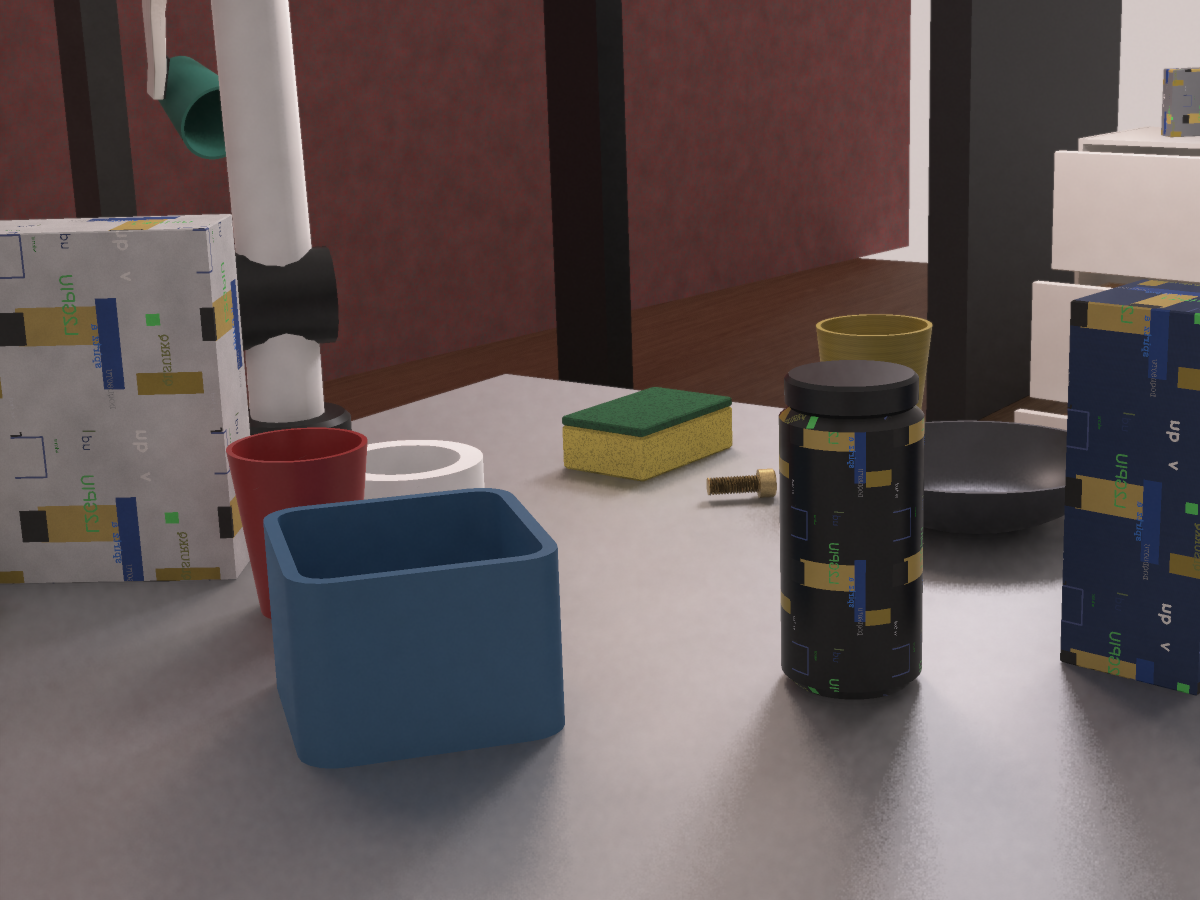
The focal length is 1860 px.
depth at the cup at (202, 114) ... 180.1 cm
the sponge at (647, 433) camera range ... 124.6 cm
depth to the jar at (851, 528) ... 84.6 cm
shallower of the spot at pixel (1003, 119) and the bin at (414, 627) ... the bin at (414, 627)
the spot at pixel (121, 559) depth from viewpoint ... 107.7 cm
